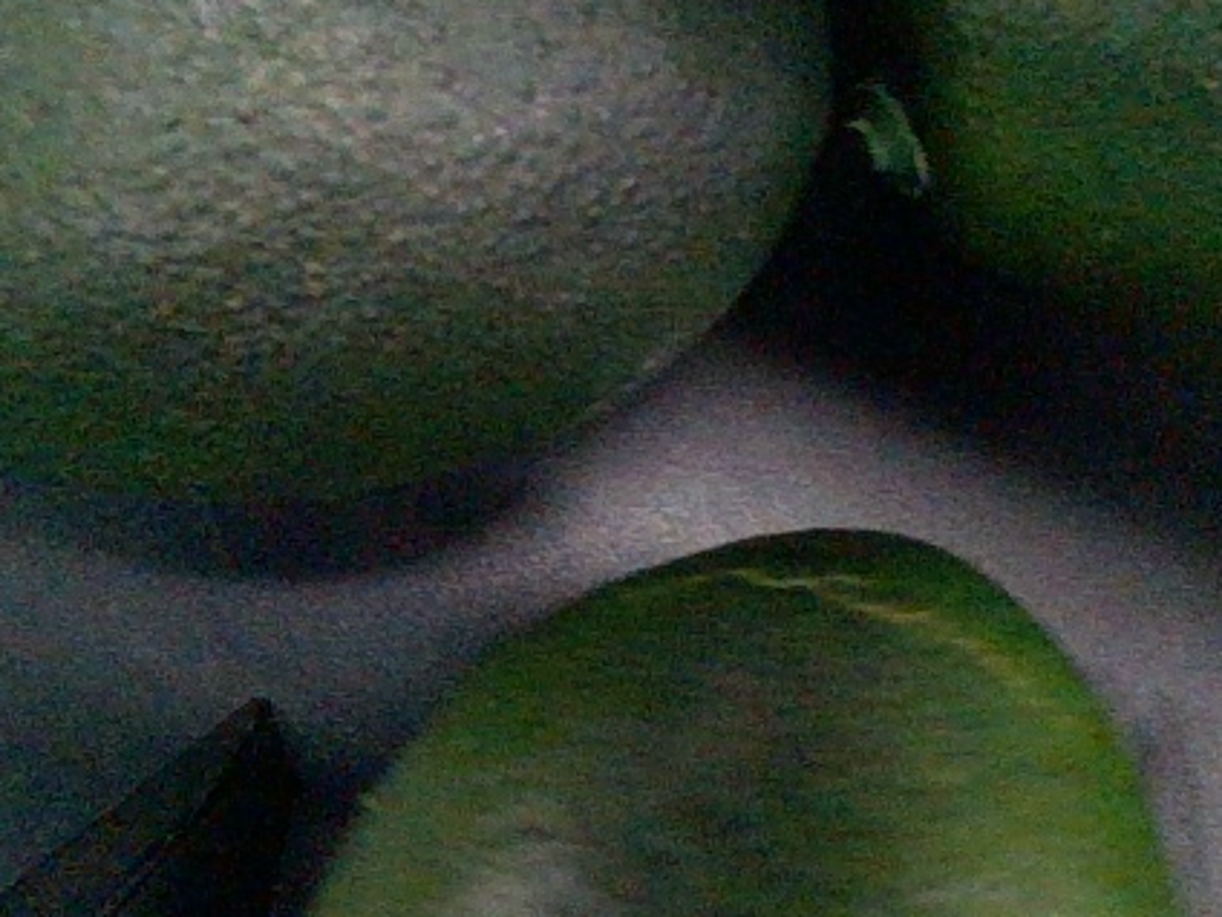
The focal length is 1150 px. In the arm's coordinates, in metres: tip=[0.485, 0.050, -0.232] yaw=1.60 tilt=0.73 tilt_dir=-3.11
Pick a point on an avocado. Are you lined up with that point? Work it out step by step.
Avocado: at (724, 837)
Spot straight below the gripper: (728, 729)
Error right in the picture ≈ -0.003 m
Error up in the picture ≈ -0.006 m
Picture right, in the arm's axes = (cos(yaw), sin(yaw)) = (cos(1.60), sin(1.60)) = (-0.029, 1.000)
Picture up, in the arm's axes = (-sin(yaw), cos(yaw)) = (-1.000, -0.029)
Move = error right × picture right + error up × picture up = -0.003 × (-0.029, 1.000) + (-0.006) × (-1.000, -0.029) = (0.006, -0.003) m
New position = tip + move = (0.485, 0.050) + (0.006, -0.003) = (0.491, 0.047) m
Length of the move = √(0.006² + (-0.003)²) = 0.007 m
Lined up (within 0.02 m)? 0.007 < 0.02, so yes
